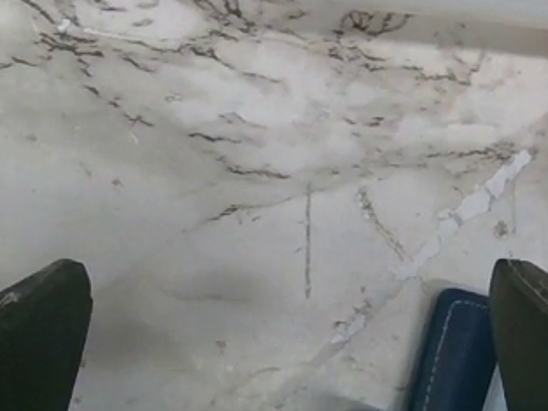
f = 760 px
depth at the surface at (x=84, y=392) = 8 in
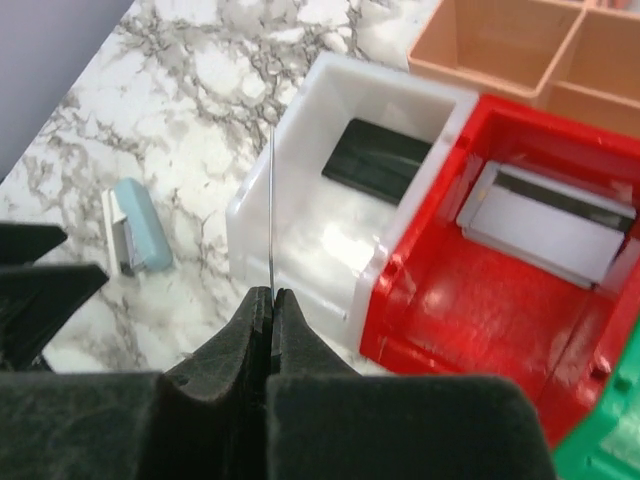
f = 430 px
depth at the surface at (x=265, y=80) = 17 in
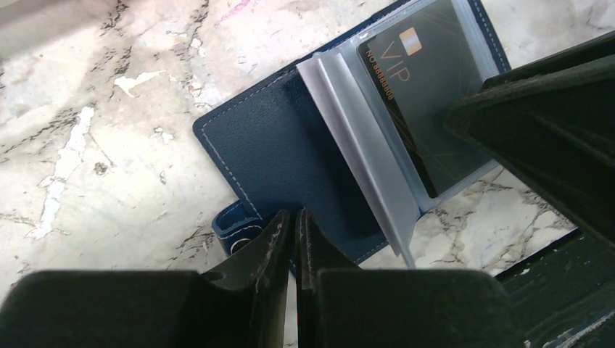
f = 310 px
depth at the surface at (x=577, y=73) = 4 in
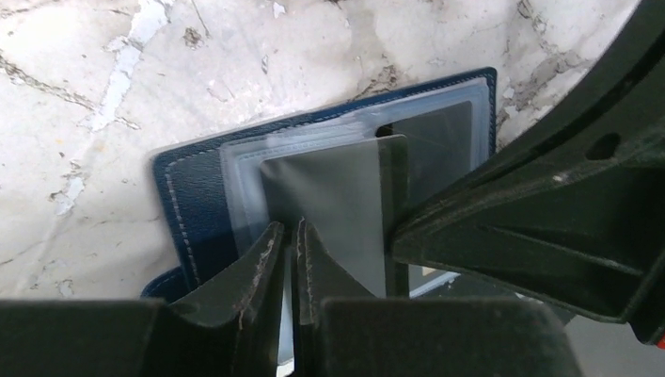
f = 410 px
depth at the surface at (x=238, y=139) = 5 in
